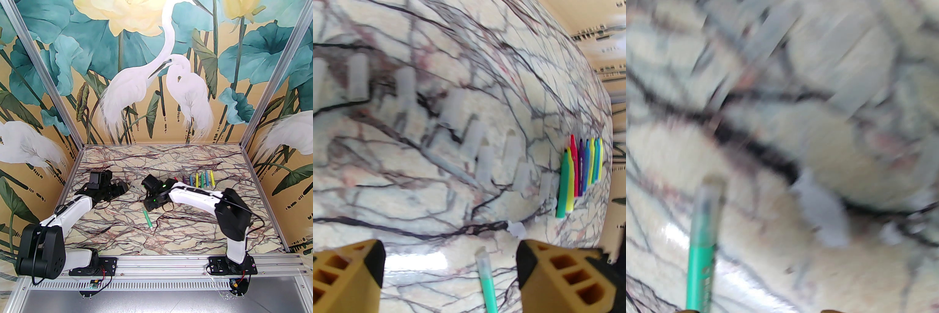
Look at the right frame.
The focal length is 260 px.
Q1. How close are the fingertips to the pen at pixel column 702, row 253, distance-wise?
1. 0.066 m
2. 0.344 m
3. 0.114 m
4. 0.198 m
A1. 1. 0.066 m

